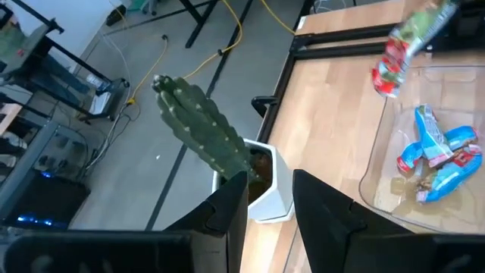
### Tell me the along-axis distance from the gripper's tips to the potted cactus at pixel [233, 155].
Estimated 22.9 centimetres.

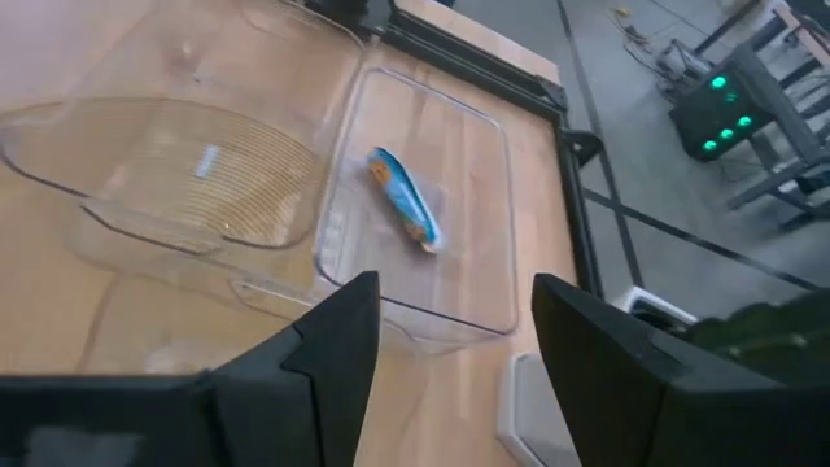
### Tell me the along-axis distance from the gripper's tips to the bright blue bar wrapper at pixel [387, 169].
Estimated 32.7 centimetres.

